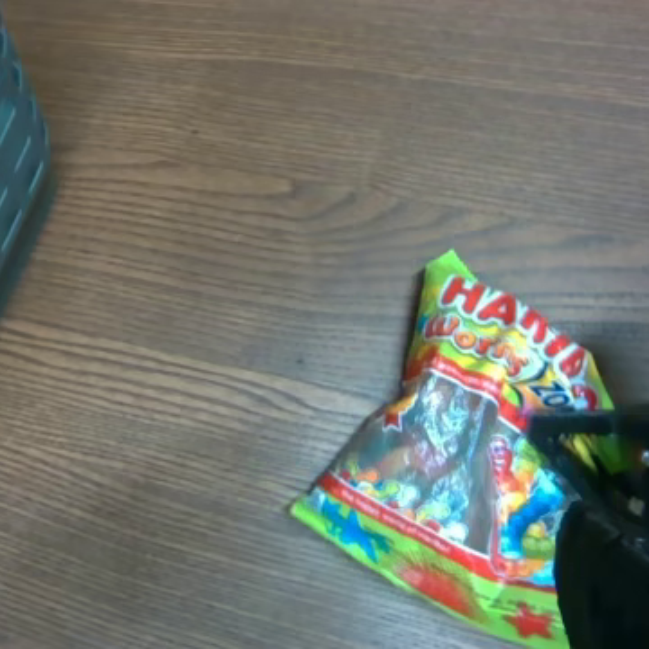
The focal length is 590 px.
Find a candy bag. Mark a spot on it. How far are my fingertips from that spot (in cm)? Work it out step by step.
Where the fingertips would meet: at (234, 534), depth ≈ 9.5 cm
Candy bag: at (437, 498), depth ≈ 26.1 cm
Ahead = object depth − fingertip depth = 26.1 − 9.5 = 16.6 cm
Right of the fingertips ≈ 8.9 cm
Down from the fingertips ≈ 4.3 cm
Total distance = √(ahead² + right² + down²) = √(16.6² + 8.9² + 4.3²) = 19.3 cm
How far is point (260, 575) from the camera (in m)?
0.295
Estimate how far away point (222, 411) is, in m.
0.322
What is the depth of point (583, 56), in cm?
37.0
